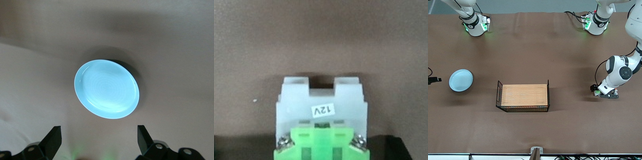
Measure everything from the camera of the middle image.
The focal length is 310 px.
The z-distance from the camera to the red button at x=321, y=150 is 4.9 in.
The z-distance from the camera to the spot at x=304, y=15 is 5.3 in.
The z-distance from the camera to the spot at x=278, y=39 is 5.4 in.
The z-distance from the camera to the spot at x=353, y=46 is 5.5 in.
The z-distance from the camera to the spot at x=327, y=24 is 5.4 in.
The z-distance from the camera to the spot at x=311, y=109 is 5.0 in.
